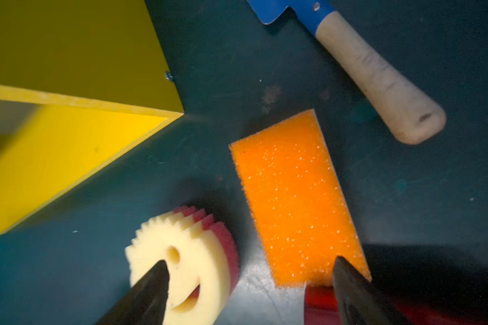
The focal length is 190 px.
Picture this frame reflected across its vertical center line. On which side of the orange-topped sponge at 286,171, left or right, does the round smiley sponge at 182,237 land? right
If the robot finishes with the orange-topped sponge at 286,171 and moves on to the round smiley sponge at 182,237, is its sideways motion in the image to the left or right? left
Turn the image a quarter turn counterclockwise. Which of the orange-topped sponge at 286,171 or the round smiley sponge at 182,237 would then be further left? the orange-topped sponge
